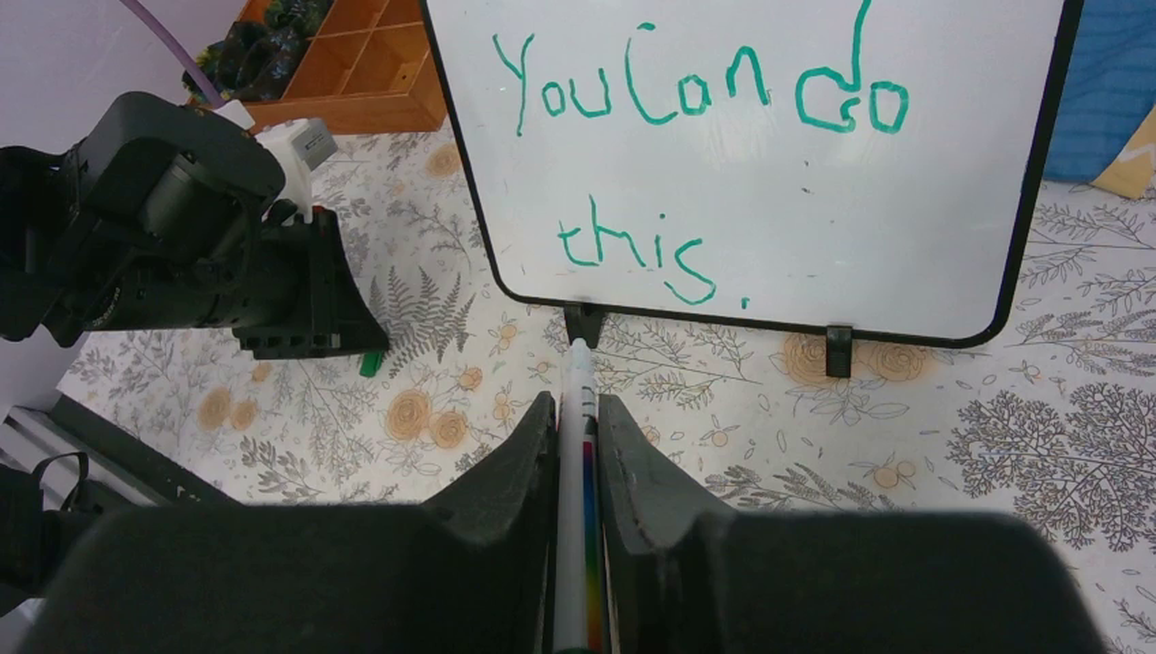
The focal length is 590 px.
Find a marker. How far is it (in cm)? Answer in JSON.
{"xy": [580, 575], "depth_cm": 9.2}
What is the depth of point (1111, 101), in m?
0.308
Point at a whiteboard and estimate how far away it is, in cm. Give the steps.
Position in the image: (753, 162)
Edges: (468, 173), (1040, 173)
Size in pixels = 1040 − 468 = 572 px
Actual size ≈ 29.2 cm
Distance from the camera = focal length × actual size ÷ size in pixels = 590 × 29.2 ÷ 572 = 30.1 cm
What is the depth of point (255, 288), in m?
0.343
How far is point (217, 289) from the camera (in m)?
0.312
